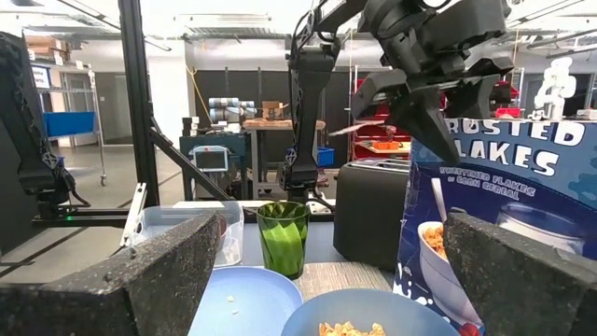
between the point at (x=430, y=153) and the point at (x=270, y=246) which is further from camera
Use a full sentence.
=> For the point at (x=430, y=153) versus the point at (x=270, y=246), the deeper object is the point at (x=270, y=246).
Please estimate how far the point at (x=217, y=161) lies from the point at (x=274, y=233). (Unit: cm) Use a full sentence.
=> distance from the point at (x=217, y=161) to the point at (x=274, y=233) is roughly 218.8 centimetres
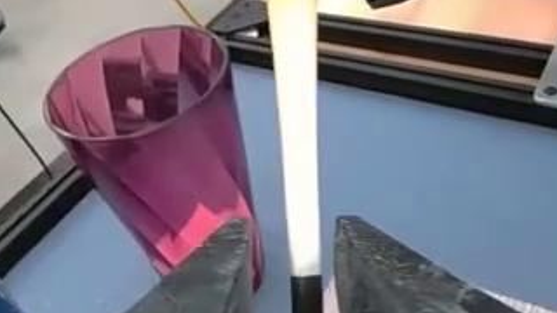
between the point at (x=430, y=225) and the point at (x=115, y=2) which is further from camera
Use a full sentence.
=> For the point at (x=430, y=225) versus the point at (x=115, y=2), the deeper object is the point at (x=115, y=2).
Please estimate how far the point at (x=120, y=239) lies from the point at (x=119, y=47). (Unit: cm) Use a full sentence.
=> distance from the point at (x=120, y=239) to the point at (x=119, y=47) is roughly 17.3 centimetres
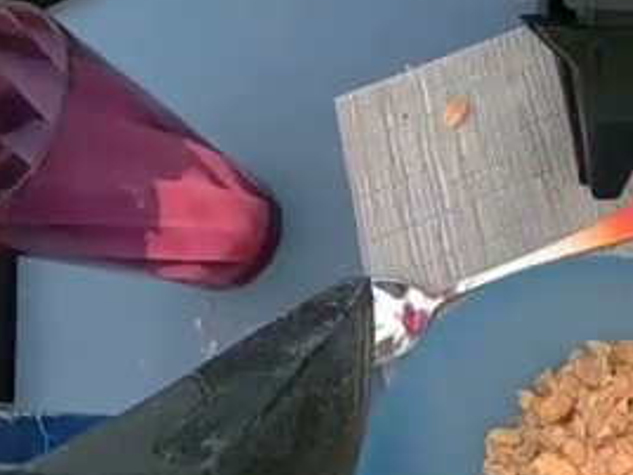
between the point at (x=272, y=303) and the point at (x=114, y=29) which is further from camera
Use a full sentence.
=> For the point at (x=272, y=303) versus the point at (x=114, y=29), the deeper object is the point at (x=114, y=29).
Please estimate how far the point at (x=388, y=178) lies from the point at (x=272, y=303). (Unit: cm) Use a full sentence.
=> distance from the point at (x=388, y=178) to the point at (x=272, y=303) is roughly 8.7 centimetres
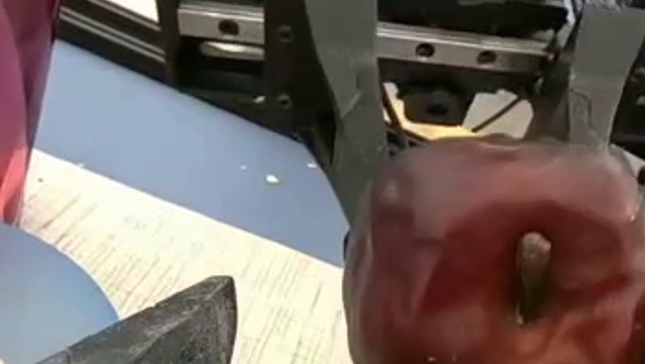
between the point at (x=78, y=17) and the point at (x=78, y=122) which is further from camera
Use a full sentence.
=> For the point at (x=78, y=17) versus the point at (x=78, y=122), the deeper object is the point at (x=78, y=17).
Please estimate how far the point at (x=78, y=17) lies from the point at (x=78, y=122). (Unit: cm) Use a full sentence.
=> distance from the point at (x=78, y=17) to the point at (x=78, y=122) is roughly 15.2 centimetres
